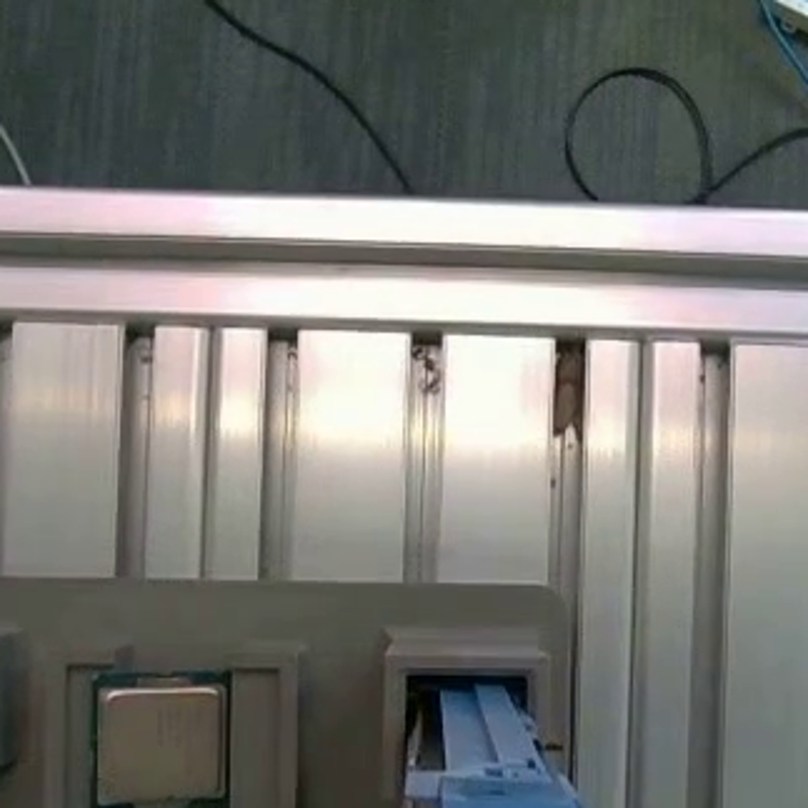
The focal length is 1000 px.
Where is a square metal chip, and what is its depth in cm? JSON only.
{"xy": [161, 721], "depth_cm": 25.5}
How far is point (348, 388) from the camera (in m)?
0.276
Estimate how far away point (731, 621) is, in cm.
27.4
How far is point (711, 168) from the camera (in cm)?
112.7
